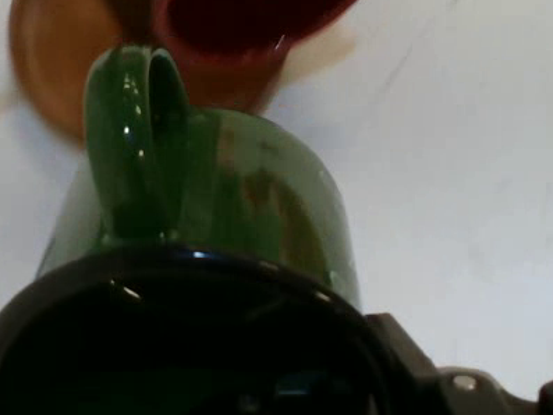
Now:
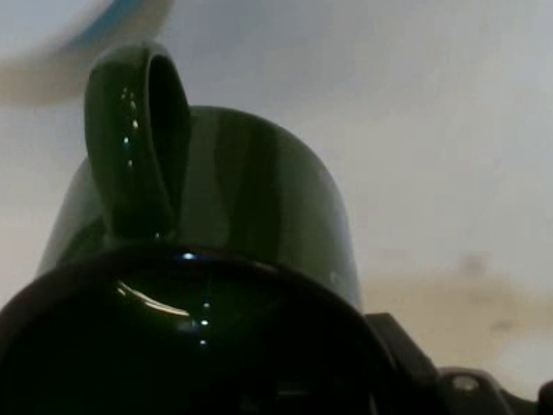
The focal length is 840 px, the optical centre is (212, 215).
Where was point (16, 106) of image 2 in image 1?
out of view
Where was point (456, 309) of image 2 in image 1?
out of view
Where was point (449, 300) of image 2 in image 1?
out of view
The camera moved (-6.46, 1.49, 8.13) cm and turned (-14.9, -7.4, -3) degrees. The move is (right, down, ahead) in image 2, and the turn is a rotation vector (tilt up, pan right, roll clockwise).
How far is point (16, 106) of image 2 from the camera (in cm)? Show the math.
Match in image 1: out of view, so can't triangulate
Depth by eye: about 39.7 cm
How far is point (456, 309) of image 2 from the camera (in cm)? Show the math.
Match in image 1: out of view, so can't triangulate
Depth by eye: about 33.3 cm
